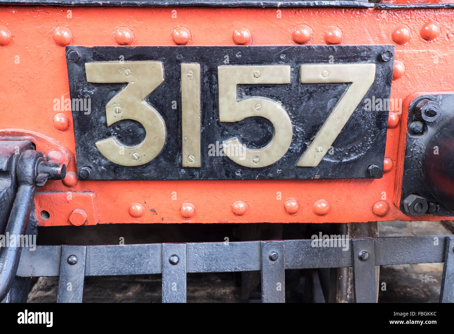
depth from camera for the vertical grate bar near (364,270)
1016 mm.
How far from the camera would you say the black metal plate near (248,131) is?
961 mm.
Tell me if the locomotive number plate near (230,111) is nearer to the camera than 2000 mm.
Yes.
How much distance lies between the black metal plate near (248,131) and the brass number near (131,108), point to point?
225 mm.
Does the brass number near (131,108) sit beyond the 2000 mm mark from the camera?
No.
